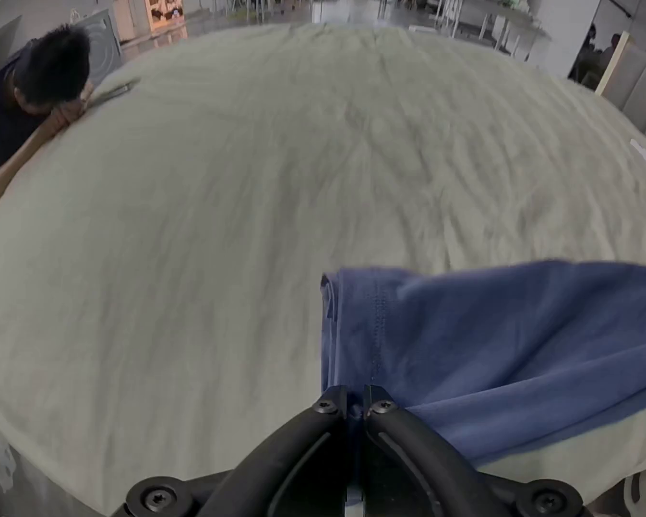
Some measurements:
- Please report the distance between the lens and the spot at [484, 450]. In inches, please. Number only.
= 4.0
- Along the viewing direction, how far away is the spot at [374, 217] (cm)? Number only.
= 20.1
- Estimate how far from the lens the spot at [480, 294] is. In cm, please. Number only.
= 13.9
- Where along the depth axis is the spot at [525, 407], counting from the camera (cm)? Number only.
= 10.7
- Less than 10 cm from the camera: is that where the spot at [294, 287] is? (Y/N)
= N
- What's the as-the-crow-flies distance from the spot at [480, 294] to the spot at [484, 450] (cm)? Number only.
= 8.9
